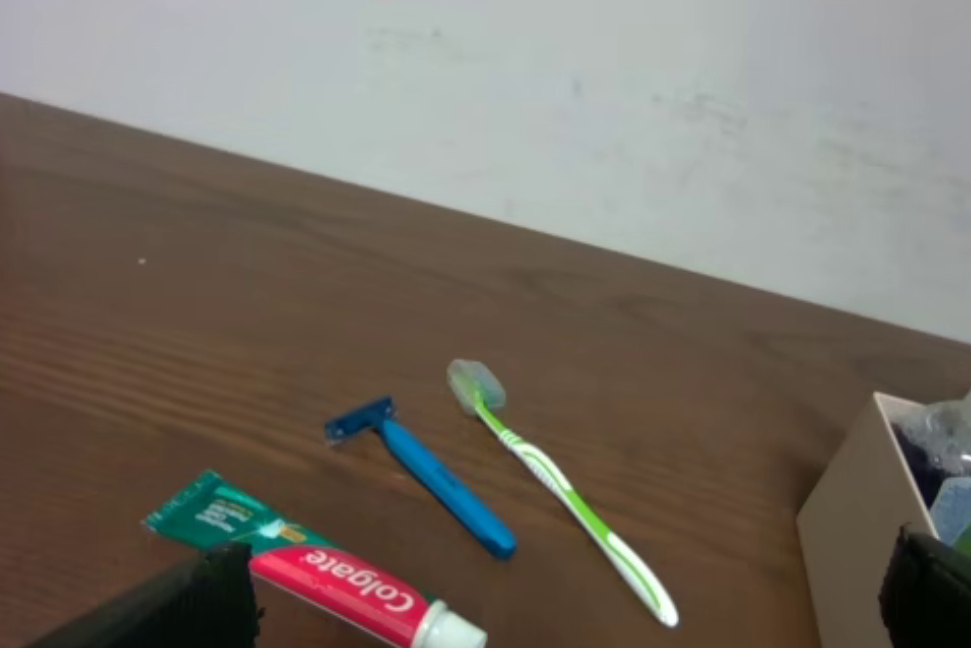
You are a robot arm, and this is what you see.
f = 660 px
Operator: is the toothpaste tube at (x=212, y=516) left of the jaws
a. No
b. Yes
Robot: b. Yes
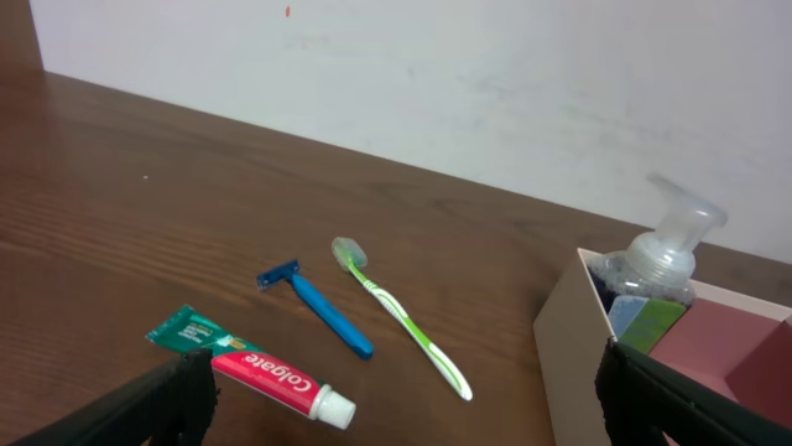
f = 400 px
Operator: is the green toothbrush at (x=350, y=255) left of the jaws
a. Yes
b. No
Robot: a. Yes
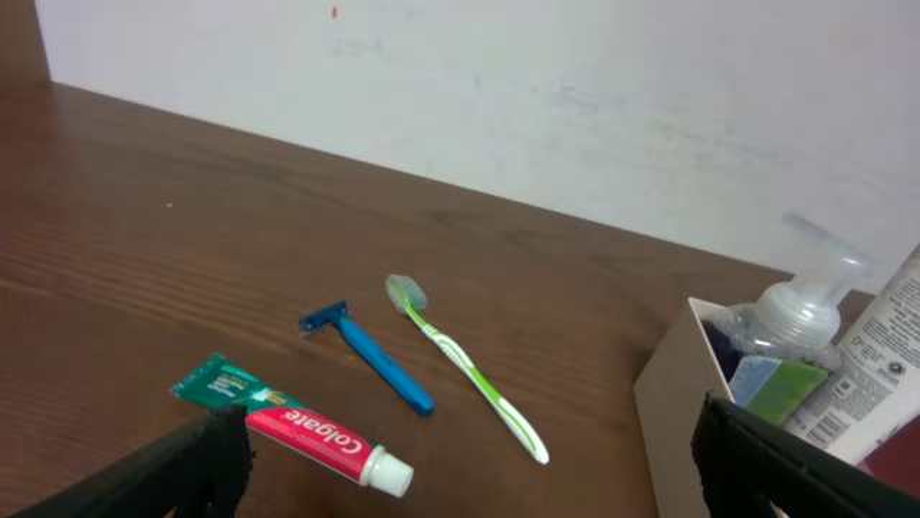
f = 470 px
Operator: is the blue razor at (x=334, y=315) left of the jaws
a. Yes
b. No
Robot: a. Yes
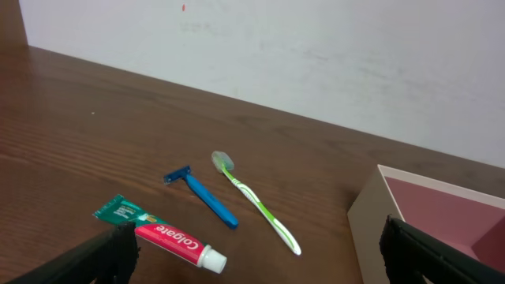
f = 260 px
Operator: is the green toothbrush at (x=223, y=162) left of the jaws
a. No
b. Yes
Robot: b. Yes
